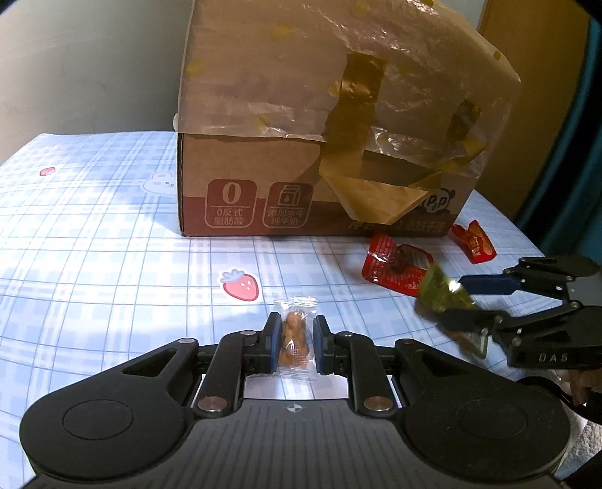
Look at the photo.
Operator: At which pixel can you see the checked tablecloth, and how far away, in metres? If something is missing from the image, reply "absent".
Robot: column 94, row 240, 0.19 metres
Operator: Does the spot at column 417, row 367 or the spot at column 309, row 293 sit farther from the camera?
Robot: spot at column 309, row 293
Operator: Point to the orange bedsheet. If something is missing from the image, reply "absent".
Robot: absent
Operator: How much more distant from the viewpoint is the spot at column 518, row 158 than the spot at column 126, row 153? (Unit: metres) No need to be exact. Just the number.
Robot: 0.27
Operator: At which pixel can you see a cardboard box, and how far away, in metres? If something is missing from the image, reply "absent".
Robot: column 339, row 113, 0.17 metres
